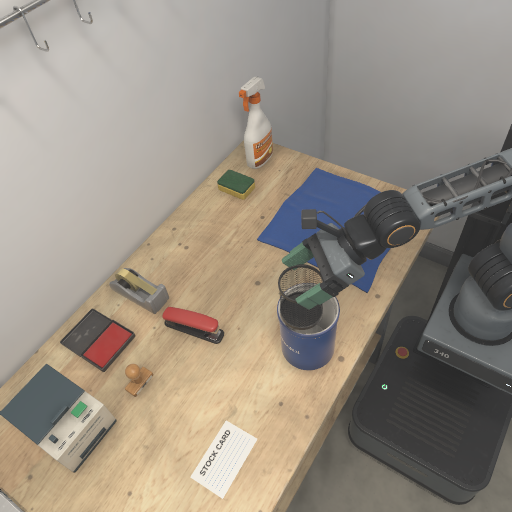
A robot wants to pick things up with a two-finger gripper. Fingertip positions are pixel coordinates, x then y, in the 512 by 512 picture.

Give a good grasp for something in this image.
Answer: [[188, 338], [194, 310]]

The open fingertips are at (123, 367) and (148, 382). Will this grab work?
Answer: Yes

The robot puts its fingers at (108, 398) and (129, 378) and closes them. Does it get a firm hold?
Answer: No

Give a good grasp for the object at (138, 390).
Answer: [[124, 384], [145, 365]]

